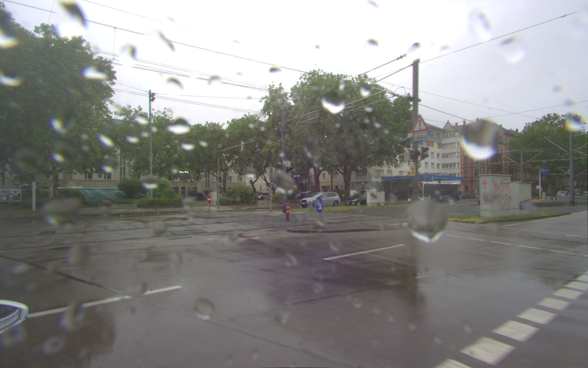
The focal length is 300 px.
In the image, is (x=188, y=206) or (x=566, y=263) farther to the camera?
(x=188, y=206)

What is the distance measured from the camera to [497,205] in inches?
581

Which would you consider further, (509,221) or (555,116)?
(555,116)

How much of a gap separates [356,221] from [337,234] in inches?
179

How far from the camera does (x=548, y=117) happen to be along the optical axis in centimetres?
7863

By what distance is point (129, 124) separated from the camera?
61052mm

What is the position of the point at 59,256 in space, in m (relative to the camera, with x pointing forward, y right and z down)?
(6.68, -5.22, 1.43)

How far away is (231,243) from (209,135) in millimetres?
57259

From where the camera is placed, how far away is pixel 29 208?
26594 millimetres

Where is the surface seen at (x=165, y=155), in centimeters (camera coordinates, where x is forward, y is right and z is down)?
(5375, -2301, -591)

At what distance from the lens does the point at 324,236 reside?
9703 millimetres

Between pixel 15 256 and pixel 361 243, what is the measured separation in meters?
8.36

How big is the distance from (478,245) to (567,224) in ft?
33.4

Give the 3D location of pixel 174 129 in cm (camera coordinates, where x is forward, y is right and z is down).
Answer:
(5421, -2166, -1033)

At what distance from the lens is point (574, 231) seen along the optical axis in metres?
11.7

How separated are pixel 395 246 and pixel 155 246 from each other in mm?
6384

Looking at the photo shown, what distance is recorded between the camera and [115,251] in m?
7.25

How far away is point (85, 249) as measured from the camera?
7449 mm

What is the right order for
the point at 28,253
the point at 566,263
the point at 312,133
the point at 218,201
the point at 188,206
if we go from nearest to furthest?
1. the point at 566,263
2. the point at 28,253
3. the point at 188,206
4. the point at 218,201
5. the point at 312,133

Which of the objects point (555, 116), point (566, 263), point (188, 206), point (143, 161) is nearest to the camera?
point (566, 263)

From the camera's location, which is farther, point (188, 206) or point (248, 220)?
point (188, 206)

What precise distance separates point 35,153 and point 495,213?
141 feet

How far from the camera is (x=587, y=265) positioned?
640 centimetres
